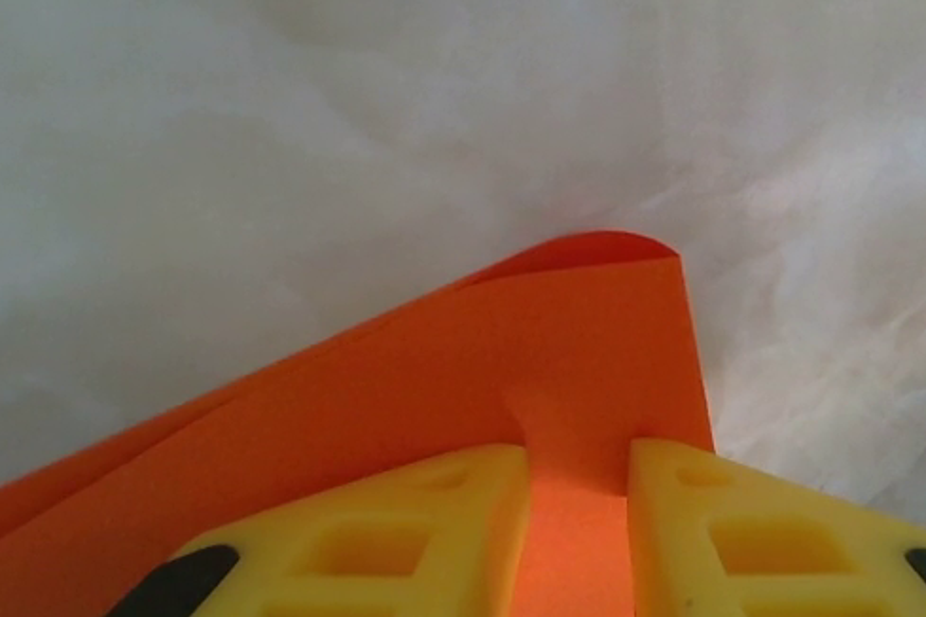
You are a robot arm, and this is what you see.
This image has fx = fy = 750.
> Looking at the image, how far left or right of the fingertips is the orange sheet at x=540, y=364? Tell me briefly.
Maybe 3mm to the left.
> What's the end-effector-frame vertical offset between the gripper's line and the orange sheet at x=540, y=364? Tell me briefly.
18mm up in the wrist view.
